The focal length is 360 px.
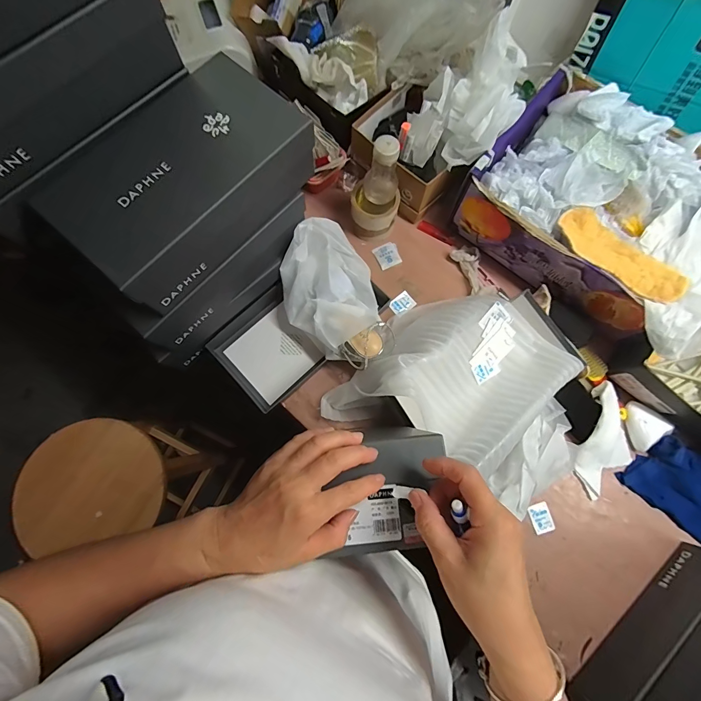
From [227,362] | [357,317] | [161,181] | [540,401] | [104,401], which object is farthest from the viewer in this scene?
[104,401]

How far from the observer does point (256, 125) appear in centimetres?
45.0

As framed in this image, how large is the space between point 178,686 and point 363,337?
1.513ft

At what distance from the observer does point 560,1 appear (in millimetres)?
647

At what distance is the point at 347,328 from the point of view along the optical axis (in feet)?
1.925

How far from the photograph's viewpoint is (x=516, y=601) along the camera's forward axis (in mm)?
245

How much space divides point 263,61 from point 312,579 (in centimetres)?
92.1

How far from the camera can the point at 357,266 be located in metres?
0.624

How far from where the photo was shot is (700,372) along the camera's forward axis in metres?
0.634

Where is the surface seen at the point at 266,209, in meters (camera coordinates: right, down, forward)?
(-0.114, -0.191, 0.480)

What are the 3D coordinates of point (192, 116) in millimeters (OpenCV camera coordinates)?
(-189, -281, 425)

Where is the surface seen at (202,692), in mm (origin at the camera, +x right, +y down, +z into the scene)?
(-77, 177, 184)

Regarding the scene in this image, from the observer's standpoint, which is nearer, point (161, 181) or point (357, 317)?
point (161, 181)

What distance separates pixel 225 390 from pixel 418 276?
2.867ft

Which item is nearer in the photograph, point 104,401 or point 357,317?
point 357,317

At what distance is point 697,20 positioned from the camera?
51.4 cm

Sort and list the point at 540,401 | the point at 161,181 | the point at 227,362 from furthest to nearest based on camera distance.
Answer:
the point at 227,362, the point at 540,401, the point at 161,181

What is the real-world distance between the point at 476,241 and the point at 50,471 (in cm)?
93.4

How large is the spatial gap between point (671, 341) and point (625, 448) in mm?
205

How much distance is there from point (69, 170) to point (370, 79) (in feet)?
1.694

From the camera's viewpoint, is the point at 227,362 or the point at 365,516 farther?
the point at 227,362

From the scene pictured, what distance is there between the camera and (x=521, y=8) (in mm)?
658

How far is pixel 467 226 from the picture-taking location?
671mm
